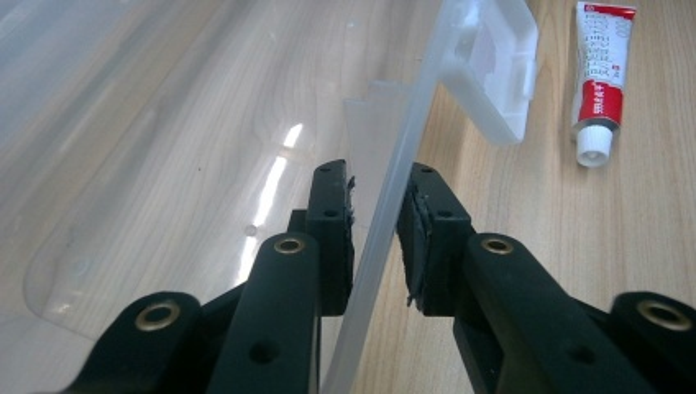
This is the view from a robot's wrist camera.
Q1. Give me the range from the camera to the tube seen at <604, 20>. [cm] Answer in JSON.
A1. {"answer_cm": 21.8}

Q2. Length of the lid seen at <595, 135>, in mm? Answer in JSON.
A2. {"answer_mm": 21}

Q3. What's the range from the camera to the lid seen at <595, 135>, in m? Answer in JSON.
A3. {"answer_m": 0.176}

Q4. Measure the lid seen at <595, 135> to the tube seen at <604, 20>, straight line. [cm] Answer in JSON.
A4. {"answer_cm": 9.6}

